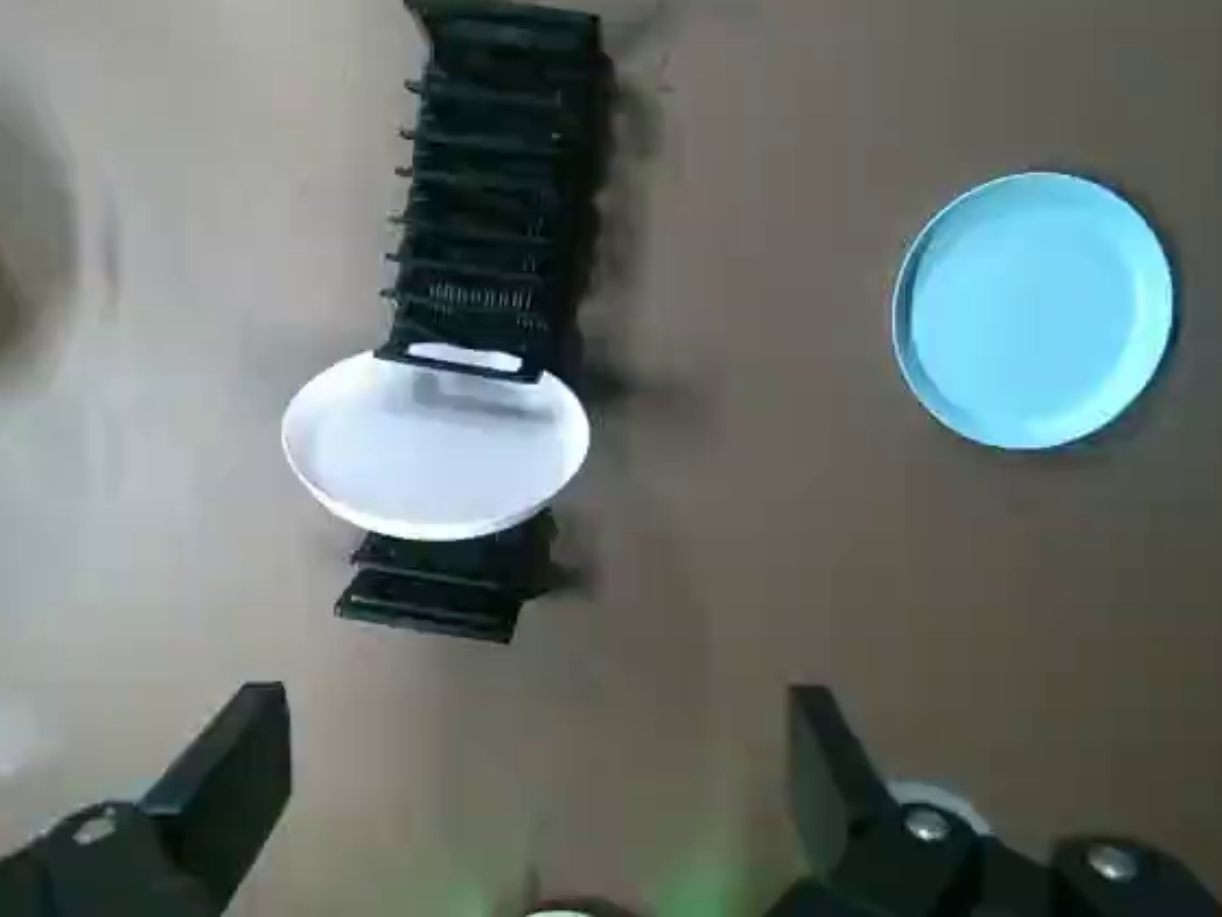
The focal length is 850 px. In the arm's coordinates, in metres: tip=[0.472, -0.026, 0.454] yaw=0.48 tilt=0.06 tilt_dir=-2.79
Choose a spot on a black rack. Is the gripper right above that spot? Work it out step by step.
Black rack: at (496, 223)
Spot straight below the gripper: (615, 404)
Gap right in the image ≈ -0.076 m
Gap up in the image ≈ 0.125 m
Image right, in the arm's axes = (cos(yaw), sin(yaw)) = (cos(0.48), sin(0.48)) = (0.887, 0.462)
Image up, in the arm's axes = (-sin(yaw), cos(yaw)) = (-0.462, 0.887)
Move = gap right × image right + gap up × image up = -0.076 × (0.887, 0.462) + 0.125 × (-0.462, 0.887) = (-0.125, 0.076) m
Goal = tip + move = (0.472, -0.026) + (-0.125, 0.076) = (0.347, 0.050) m
Distance to move = √((-0.125)² + 0.076²) = 0.146 m
Lined up (within 0.02 m)? 0.146 ≥ 0.02, so no
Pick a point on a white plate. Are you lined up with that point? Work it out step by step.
White plate: at (415, 453)
Spot straight below the gripper: (615, 404)
Gap right in the image ≈ -0.122 m
Gap up in the image ≈ -0.019 m
Image right, in the arm's axes = (cos(yaw), sin(yaw)) = (cos(0.48), sin(0.48)) = (0.887, 0.462)
Image up, in the arm's axes = (-sin(yaw), cos(yaw)) = (-0.462, 0.887)
Move = gap right × image right + gap up × image up = -0.122 × (0.887, 0.462) + (-0.019) × (-0.462, 0.887) = (-0.099, -0.073) m
Goal = tip + move = (0.472, -0.026) + (-0.099, -0.073) = (0.373, -0.099) m
Distance to move = √((-0.099)² + (-0.073)²) = 0.123 m
Lined up (within 0.02 m)? 0.123 ≥ 0.02, so no
